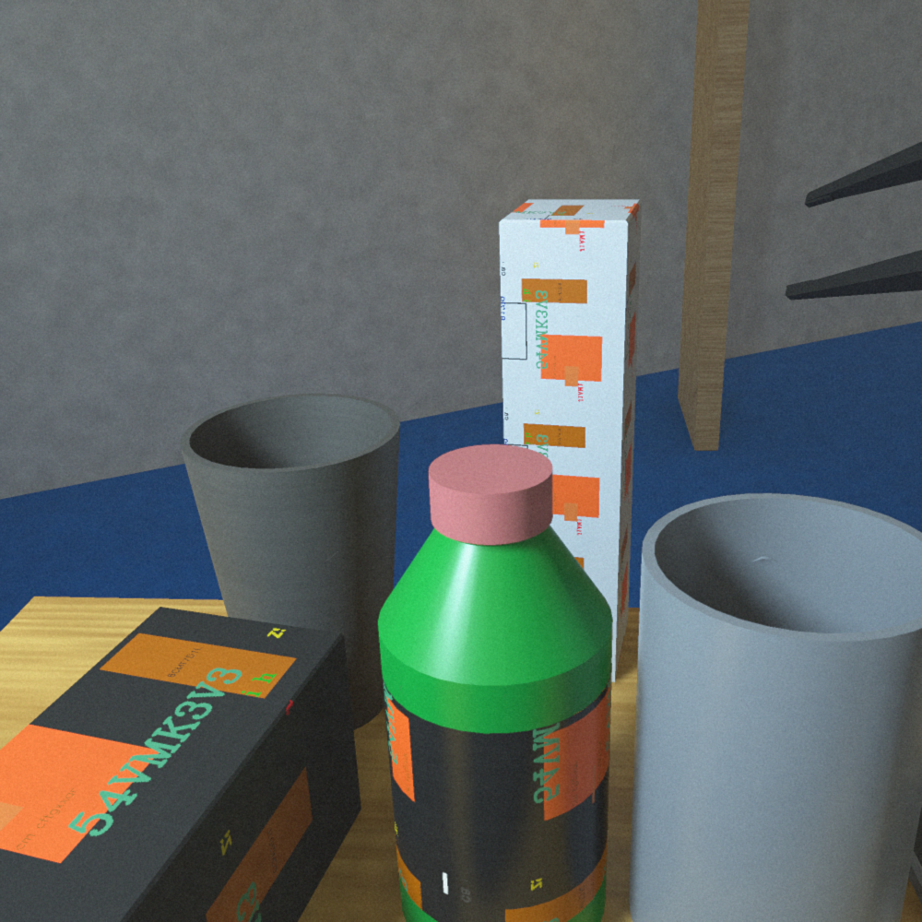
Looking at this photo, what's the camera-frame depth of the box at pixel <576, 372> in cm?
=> 33.5
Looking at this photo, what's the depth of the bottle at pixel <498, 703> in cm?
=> 22.7
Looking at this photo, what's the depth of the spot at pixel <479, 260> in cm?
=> 301.8
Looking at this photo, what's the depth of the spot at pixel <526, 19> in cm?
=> 281.8
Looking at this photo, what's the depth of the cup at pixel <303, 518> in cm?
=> 31.1
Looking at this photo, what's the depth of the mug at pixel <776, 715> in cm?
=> 21.2
